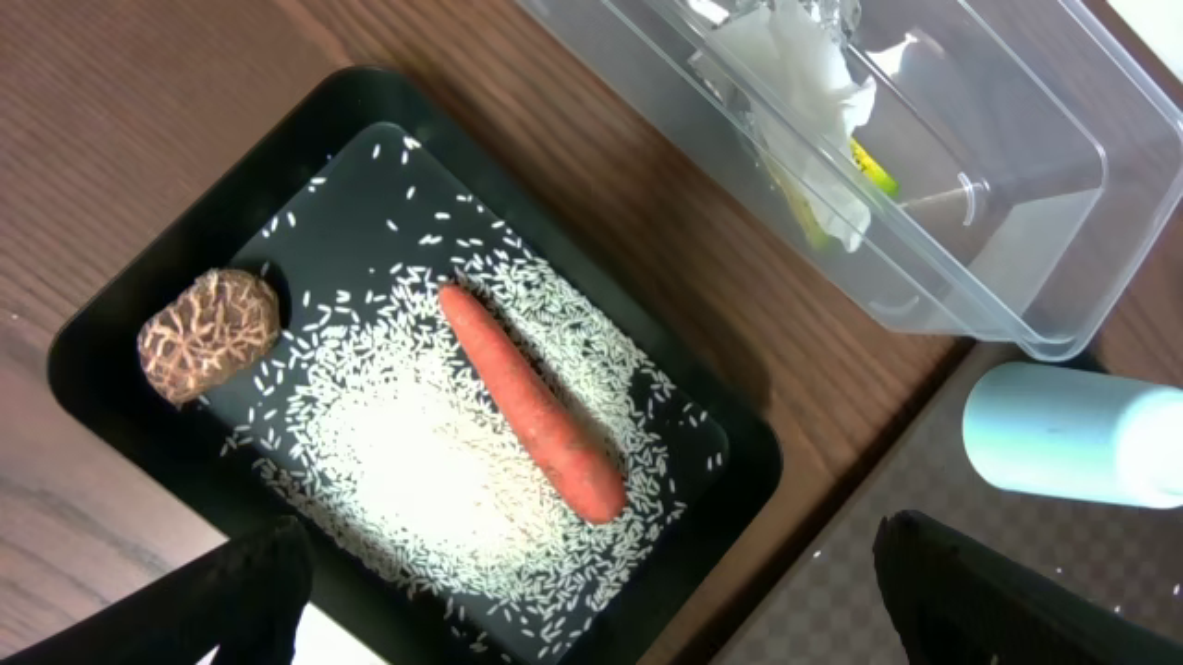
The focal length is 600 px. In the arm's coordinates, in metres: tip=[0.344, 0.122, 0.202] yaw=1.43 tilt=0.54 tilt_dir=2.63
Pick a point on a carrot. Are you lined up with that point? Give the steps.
Carrot: at (573, 462)
Spot straight below the gripper: (504, 421)
Error right in the image ≈ 0.032 m
Error up in the image ≈ -0.019 m
Image right, in the arm's axes = (cos(yaw), sin(yaw)) = (cos(1.43), sin(1.43)) = (0.140, 0.990)
Image up, in the arm's axes = (-sin(yaw), cos(yaw)) = (-0.990, 0.140)
Move = error right * image right + error up * image up = 0.032 * (0.140, 0.990) + (-0.019) * (-0.990, 0.140) = (0.023, 0.029) m
New position = tip + move = (0.344, 0.122) + (0.023, 0.029) = (0.367, 0.151) m
Distance to move = sqrt(0.023^2 + 0.029^2) = 0.037 m
Lined up (within 0.02 m)? 0.037 >= 0.02, so no
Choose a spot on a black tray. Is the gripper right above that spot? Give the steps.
Black tray: at (167, 440)
Spot straight below the gripper: (504, 421)
Error right in the image ≈ -0.148 m
Error up in the image ≈ -0.009 m
Image right, in the arm's axes = (cos(yaw), sin(yaw)) = (cos(1.43), sin(1.43)) = (0.140, 0.990)
Image up, in the arm's axes = (-sin(yaw), cos(yaw)) = (-0.990, 0.140)
Move = error right * image right + error up * image up = -0.148 * (0.140, 0.990) + (-0.009) * (-0.990, 0.140) = (-0.012, -0.148) m
New position = tip + move = (0.344, 0.122) + (-0.012, -0.148) = (0.332, -0.026) m
Distance to move = sqrt((-0.012)^2 + (-0.148)^2) = 0.148 m
Lined up (within 0.02 m)? 0.148 >= 0.02, so no
